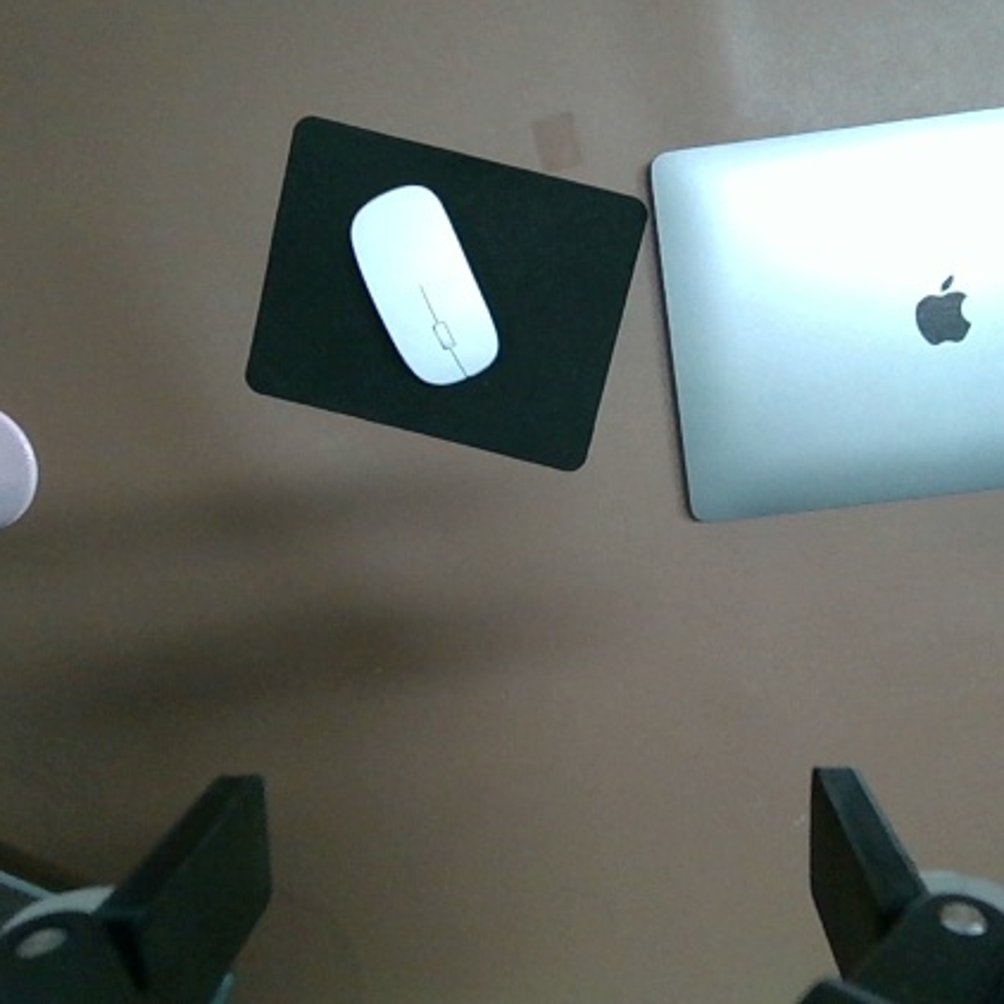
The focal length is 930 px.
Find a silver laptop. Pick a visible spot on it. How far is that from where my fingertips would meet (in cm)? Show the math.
Where the fingertips would meet: at (544, 791), depth ≈ 16.4 cm
Silver laptop: at (945, 303), depth ≈ 51.3 cm
Forward = object depth - fingertip depth = 51.3 - 16.4 = 34.9 cm
Right of the fingertips ≈ 20.2 cm
Down from the fingertips ≈ -14.0 cm
Straight-line distance = √(forward² + right² + down²) = √(34.9² + 20.2² + (-14.0)²) = 42.7 cm
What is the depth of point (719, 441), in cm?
53.0
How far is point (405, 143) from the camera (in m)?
0.516
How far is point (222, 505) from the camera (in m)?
0.555
